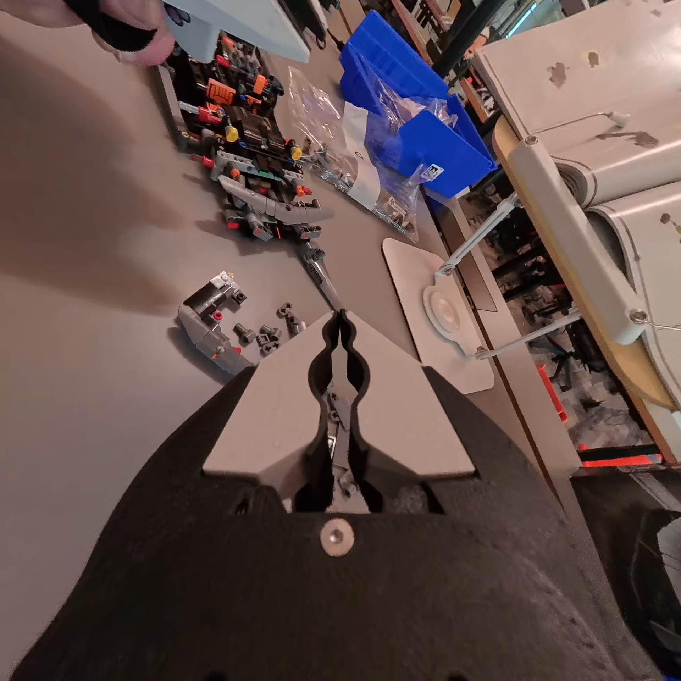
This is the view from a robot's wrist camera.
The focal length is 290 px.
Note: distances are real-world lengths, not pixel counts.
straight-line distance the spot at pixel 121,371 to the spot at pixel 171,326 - 38 mm
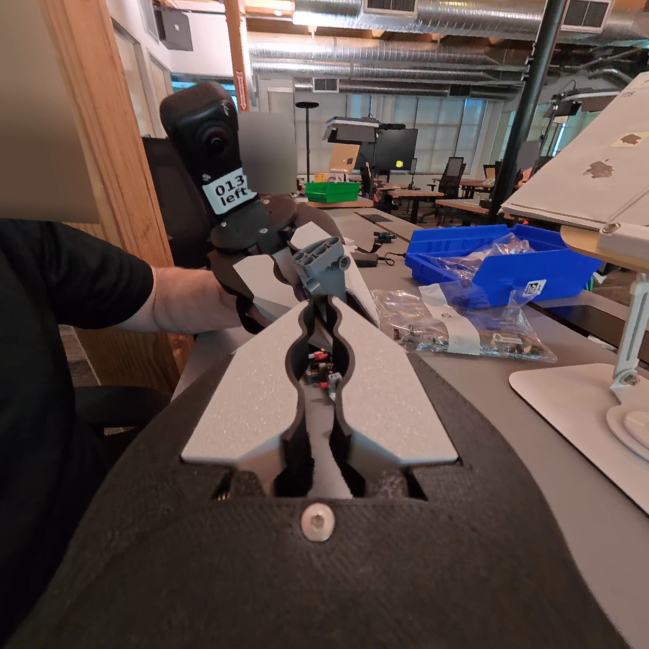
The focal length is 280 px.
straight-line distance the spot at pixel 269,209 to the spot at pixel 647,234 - 298 mm
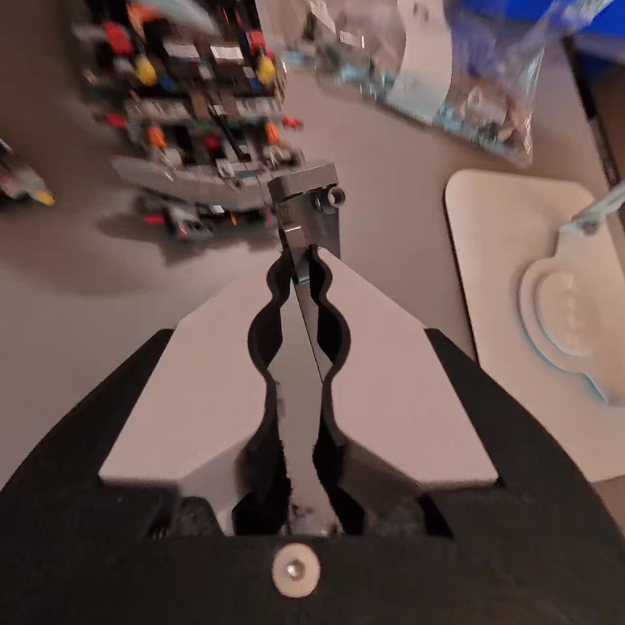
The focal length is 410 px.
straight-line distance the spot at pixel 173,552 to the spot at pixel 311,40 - 311 mm
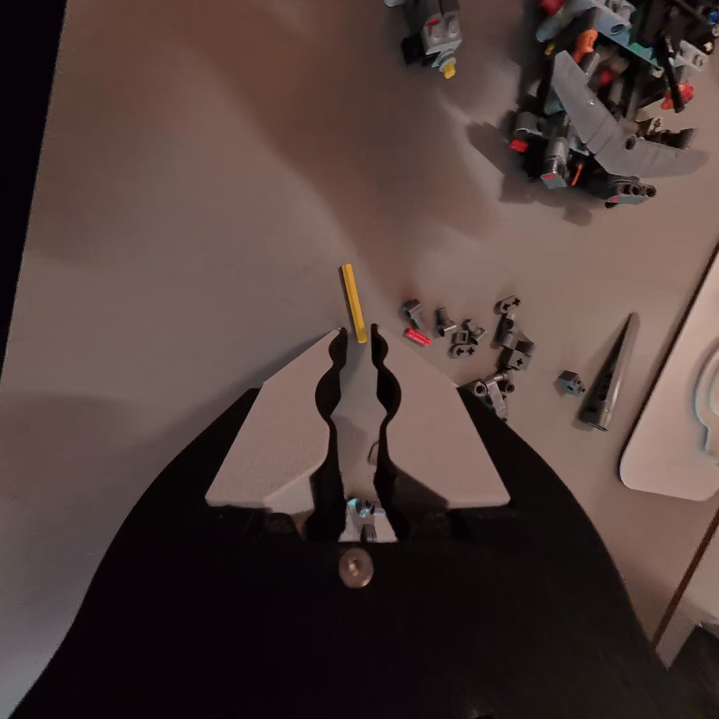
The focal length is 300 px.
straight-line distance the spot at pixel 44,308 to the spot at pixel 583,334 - 290 mm
